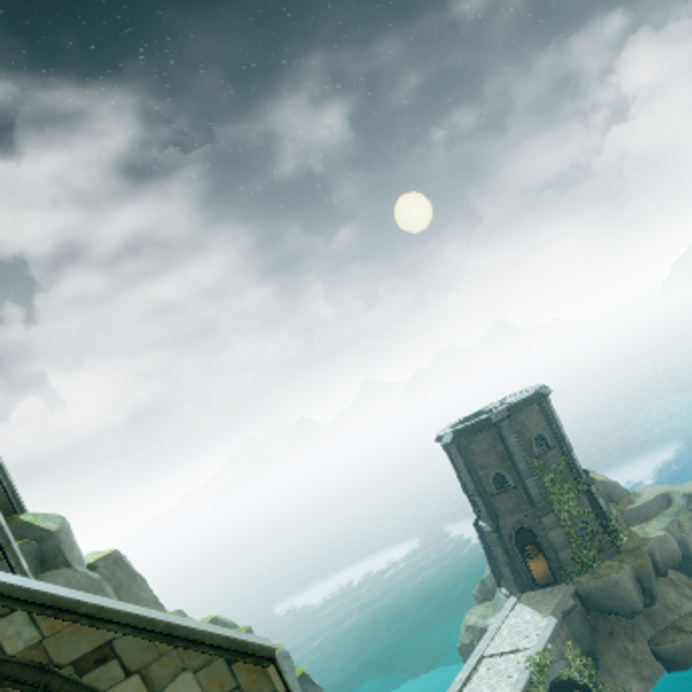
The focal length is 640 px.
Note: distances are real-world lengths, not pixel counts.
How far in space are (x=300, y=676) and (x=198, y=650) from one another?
20717mm

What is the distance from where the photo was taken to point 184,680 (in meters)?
10.0

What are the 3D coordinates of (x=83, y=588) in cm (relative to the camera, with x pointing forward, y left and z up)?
(2048, 787, -761)

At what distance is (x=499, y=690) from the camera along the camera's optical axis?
24.9 meters

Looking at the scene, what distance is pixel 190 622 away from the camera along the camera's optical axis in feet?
34.6

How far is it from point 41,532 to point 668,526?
102 feet

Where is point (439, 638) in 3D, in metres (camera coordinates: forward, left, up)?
(56.89, -8.97, -27.51)

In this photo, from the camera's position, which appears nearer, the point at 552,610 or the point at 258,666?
the point at 258,666

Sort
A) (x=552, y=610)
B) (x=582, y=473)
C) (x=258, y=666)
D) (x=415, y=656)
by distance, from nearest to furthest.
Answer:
(x=258, y=666) < (x=552, y=610) < (x=582, y=473) < (x=415, y=656)

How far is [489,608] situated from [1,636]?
3247cm

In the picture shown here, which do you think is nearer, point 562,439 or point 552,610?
point 552,610

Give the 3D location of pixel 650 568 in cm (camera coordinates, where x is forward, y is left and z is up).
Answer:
(3039, -1585, -1157)

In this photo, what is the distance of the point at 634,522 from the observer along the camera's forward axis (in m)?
36.1

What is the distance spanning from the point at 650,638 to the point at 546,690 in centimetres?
809

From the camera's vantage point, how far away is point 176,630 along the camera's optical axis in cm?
1005

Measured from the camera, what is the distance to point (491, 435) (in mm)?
33760

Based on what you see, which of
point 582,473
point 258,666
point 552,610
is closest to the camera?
point 258,666

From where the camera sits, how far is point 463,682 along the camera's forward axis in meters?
26.8

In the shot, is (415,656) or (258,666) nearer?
(258,666)

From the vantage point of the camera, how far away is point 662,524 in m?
34.4

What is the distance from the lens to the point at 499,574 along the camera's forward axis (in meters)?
36.9

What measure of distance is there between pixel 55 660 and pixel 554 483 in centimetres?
2811

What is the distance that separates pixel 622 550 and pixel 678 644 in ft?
19.0
